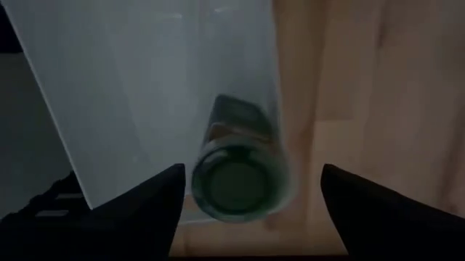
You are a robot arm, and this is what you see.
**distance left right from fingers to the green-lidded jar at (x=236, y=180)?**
Left 0.9 centimetres

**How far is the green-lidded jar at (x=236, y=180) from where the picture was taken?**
11.4 centimetres

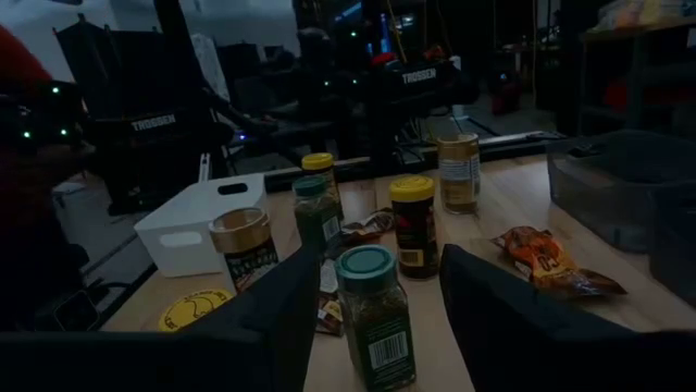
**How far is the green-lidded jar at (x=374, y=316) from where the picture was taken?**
23.5 centimetres

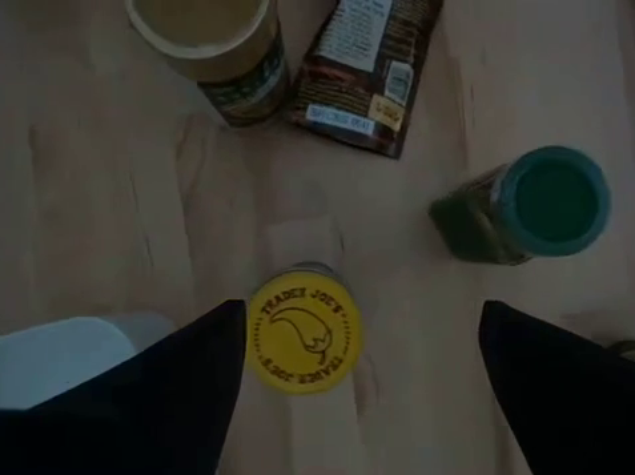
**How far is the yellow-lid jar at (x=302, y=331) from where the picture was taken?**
16.8 centimetres

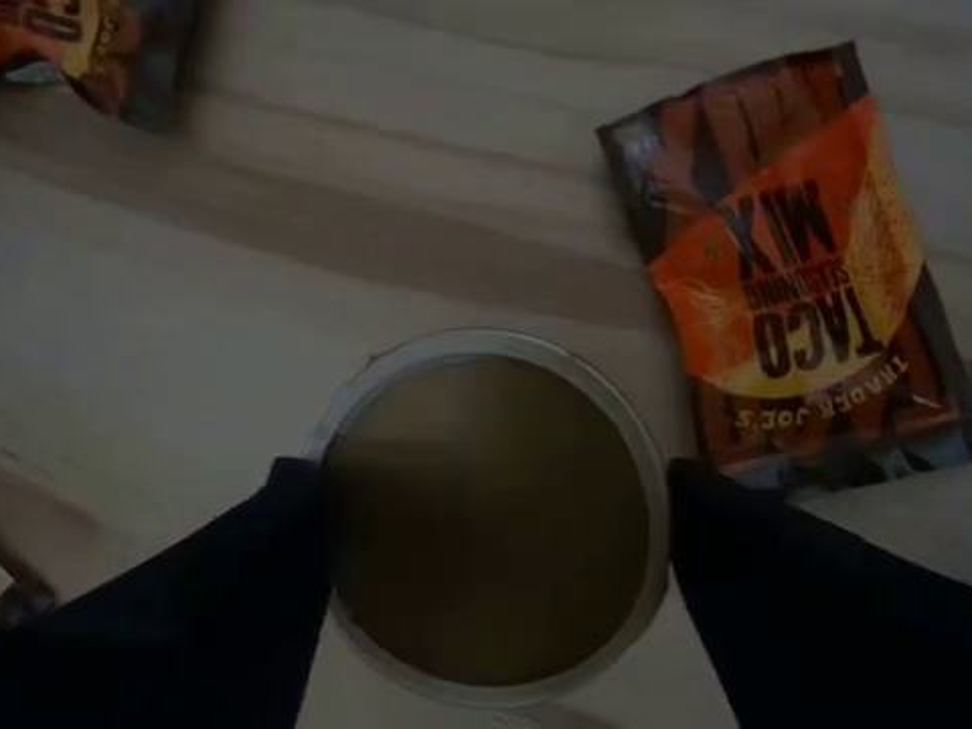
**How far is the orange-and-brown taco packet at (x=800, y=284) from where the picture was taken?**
18.3 centimetres

